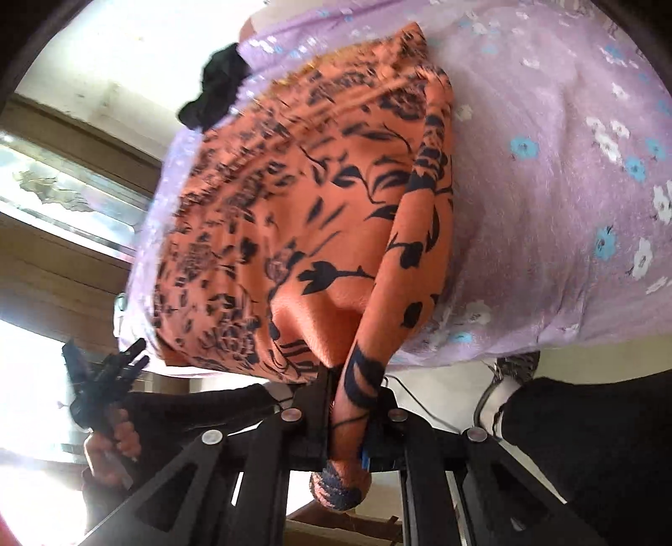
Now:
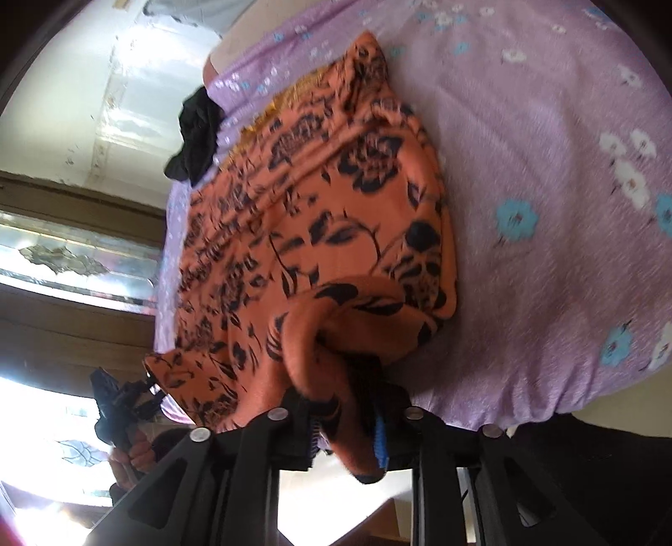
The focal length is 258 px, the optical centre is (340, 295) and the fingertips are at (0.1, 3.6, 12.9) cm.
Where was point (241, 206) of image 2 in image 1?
[271, 133]
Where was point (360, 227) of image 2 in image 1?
[398, 140]
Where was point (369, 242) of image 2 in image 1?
[405, 149]
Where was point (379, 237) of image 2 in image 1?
[413, 146]
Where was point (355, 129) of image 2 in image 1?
[400, 81]
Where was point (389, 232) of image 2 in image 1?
[420, 143]
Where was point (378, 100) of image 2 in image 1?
[420, 65]
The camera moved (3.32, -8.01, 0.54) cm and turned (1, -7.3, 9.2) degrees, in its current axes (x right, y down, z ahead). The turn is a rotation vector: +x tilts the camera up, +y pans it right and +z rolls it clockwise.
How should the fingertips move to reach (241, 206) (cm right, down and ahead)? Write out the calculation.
Same point in image 1: (271, 133)
Lens distortion: too large to triangulate
Depth ~ 27.8 cm
Right of the camera ~ -11.8 cm
Down from the camera ~ -10.5 cm
From the fingertips = (right, down, depth) - fingertips = (-11.8, -10.5, 27.8) - (0.1, 3.6, 12.9) = (-11.9, -14.1, 14.9) cm
Would the fingertips close on that exact spot? no
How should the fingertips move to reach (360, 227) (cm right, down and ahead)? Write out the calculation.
Same point in image 1: (398, 140)
Lens distortion: too large to triangulate
Depth ~ 15.4 cm
Right of the camera = (x - centre x) * depth / focal length = (360 - 340) * 15.4 / 258 = 1.2 cm
Down from the camera = (y - centre y) * depth / focal length = (227 - 295) * 15.4 / 258 = -4.1 cm
From the fingertips = (right, down, depth) - fingertips = (1.2, -4.1, 15.4) - (0.1, 3.6, 12.9) = (1.1, -7.7, 2.5) cm
Would the fingertips close on that exact spot? no
